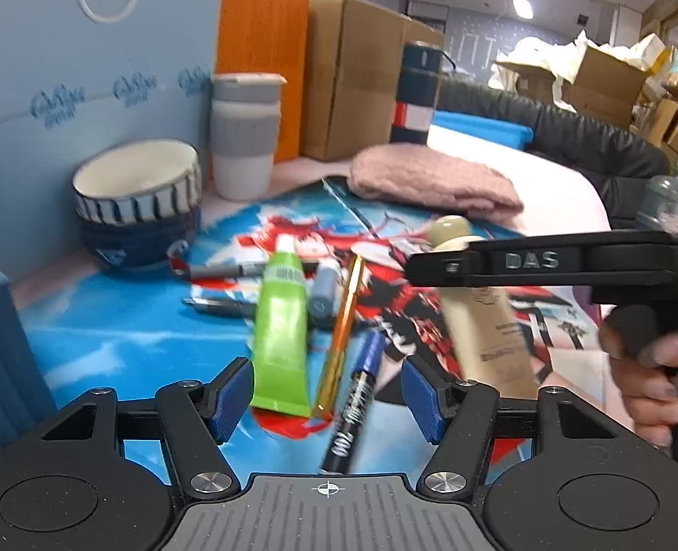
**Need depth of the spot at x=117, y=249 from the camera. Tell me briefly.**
The depth is 26.9 centimeters.

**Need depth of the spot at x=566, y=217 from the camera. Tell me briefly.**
The depth is 58.6 centimeters.

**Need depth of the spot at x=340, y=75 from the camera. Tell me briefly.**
The depth is 56.4 centimeters.

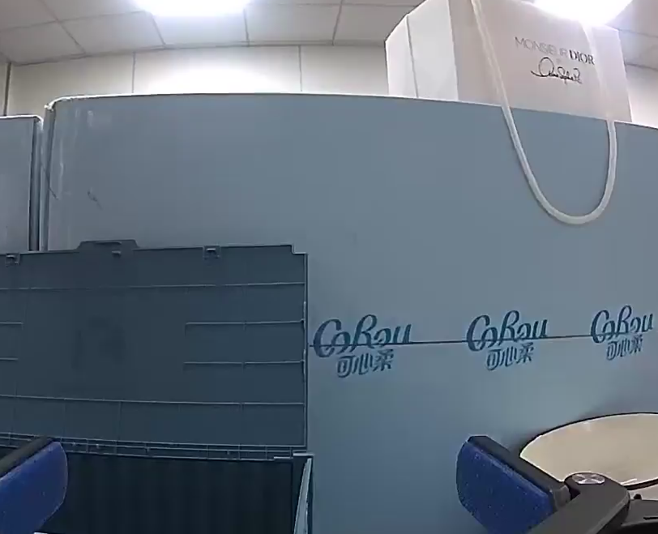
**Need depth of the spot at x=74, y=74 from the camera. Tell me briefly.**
The depth is 393.7 centimeters.

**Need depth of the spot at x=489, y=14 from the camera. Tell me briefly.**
The depth is 36.5 centimeters.

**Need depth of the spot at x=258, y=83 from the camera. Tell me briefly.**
The depth is 402.7 centimeters.

